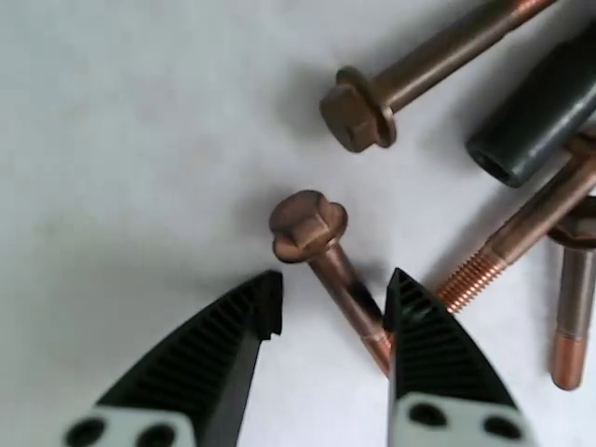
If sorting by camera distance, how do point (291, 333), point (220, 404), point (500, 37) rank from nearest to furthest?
point (220, 404) → point (500, 37) → point (291, 333)

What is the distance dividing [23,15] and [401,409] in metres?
0.109

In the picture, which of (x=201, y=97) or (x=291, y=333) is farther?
(x=291, y=333)

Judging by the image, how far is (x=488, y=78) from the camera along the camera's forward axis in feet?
0.371

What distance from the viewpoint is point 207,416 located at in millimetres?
79

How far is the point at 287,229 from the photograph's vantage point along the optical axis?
0.349 ft

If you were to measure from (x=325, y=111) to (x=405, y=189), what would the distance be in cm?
3.4

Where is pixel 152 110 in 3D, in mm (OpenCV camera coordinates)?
(-34, -26, 100)

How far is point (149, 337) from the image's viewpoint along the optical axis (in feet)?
0.385

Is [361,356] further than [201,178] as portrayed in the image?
Yes

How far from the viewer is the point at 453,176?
0.120 m

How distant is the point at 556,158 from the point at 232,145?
0.095m

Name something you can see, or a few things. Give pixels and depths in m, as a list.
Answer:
- copper bolt (317,247): 0.106 m

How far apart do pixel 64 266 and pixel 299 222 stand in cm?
6.1

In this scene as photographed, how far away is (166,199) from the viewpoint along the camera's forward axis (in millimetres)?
107

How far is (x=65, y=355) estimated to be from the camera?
0.115 meters

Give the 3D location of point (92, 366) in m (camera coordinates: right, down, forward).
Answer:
(-0.057, 0.040, 0.117)

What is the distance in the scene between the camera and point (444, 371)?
8.6 centimetres
